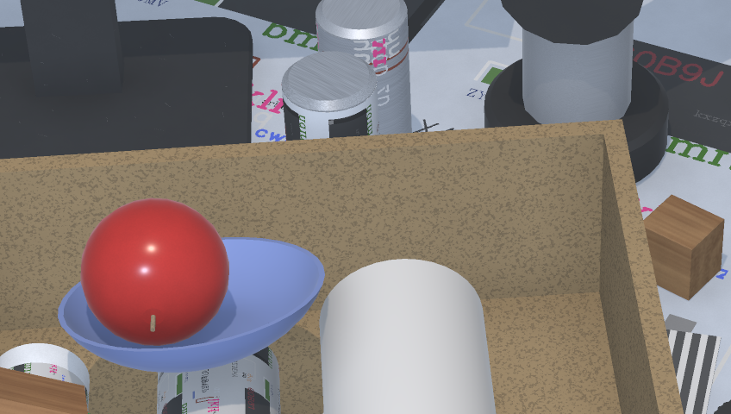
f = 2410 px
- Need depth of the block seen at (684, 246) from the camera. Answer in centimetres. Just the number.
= 136
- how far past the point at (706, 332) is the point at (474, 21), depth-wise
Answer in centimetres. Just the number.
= 23
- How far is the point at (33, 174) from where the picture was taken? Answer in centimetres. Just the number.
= 131
